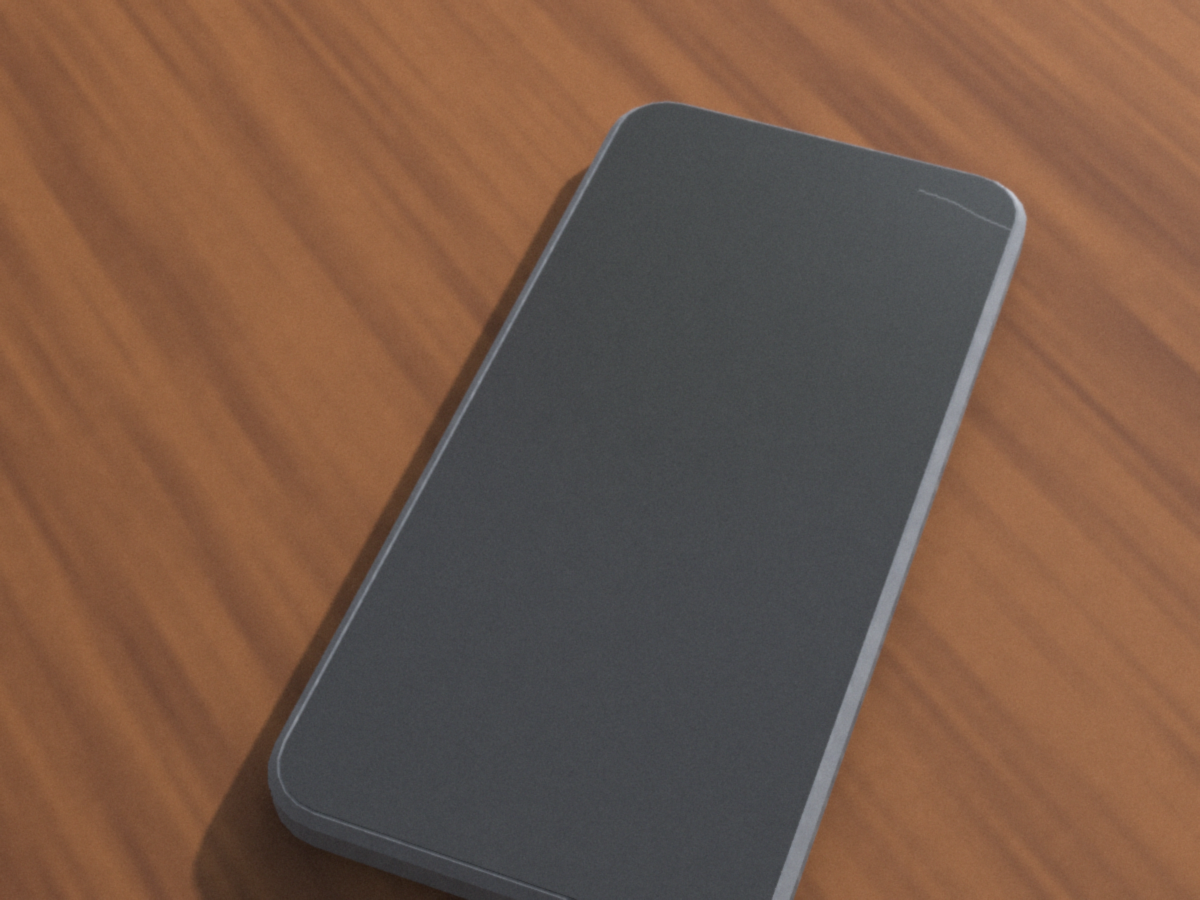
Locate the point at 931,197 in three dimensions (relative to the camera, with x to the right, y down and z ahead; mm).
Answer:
(56, -42, 354)

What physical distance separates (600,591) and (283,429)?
64mm

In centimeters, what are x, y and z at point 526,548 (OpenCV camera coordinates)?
(-1.1, 1.4, 31.0)

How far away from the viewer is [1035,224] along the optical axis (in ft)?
1.185

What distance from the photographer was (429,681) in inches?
11.63

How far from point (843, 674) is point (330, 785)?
0.073 metres

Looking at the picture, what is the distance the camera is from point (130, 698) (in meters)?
0.304

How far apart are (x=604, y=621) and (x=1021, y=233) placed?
10.4 centimetres

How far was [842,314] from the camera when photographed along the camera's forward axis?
33.8 centimetres

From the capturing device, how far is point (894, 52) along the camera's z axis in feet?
1.278

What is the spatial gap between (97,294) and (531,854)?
5.25 inches

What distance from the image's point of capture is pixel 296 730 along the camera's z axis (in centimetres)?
29.1

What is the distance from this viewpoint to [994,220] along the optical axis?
0.350m

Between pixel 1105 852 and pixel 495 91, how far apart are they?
0.585 feet

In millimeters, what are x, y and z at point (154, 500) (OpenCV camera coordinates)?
(-69, 8, 326)

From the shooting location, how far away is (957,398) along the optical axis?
0.327 metres

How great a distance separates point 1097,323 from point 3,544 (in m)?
0.178

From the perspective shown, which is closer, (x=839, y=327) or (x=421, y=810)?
(x=421, y=810)

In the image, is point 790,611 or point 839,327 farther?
point 839,327

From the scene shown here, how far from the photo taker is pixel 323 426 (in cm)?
33.5
